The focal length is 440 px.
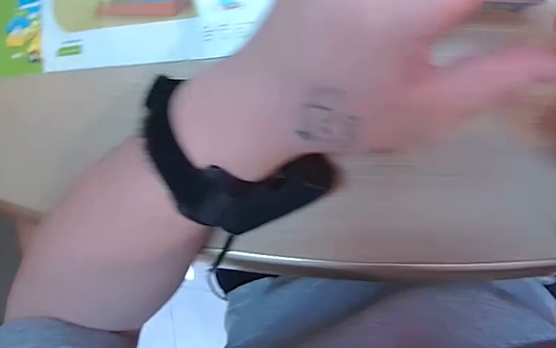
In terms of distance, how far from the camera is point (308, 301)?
1.149ft

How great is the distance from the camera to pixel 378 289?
34.3cm

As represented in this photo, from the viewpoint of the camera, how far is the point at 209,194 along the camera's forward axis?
197 millimetres

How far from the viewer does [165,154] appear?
19.9 centimetres

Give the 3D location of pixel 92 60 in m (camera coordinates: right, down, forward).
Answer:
(-0.131, -0.072, 0.278)

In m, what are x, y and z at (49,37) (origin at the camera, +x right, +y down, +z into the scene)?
(-0.172, -0.090, 0.280)

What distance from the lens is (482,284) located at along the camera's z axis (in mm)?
309

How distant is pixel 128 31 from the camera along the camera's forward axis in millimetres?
269

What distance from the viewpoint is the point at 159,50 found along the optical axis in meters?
0.268

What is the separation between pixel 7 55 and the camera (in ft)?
0.956

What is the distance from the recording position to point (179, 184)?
0.647 ft
